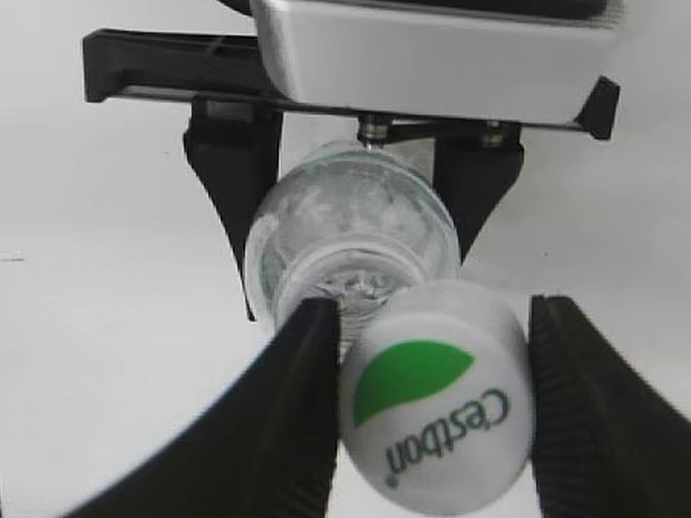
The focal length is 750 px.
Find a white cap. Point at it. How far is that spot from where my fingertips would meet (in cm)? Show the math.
Where the fingertips would meet: at (437, 354), depth ≈ 12.1 cm
White cap: at (435, 393), depth ≈ 11.4 cm
Ahead = object depth - fingertip depth = 11.4 - 12.1 = -0.7 cm
Right of the fingertips ≈ 0.0 cm
Down from the fingertips ≈ 0.4 cm
Straight-line distance = sqrt(ahead^2 + right^2 + down^2) = sqrt((-0.7)^2 + 0.0^2 + 0.4^2) = 0.8 cm
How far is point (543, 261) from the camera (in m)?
0.327
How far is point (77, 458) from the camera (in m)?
0.331
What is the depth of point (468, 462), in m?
0.114
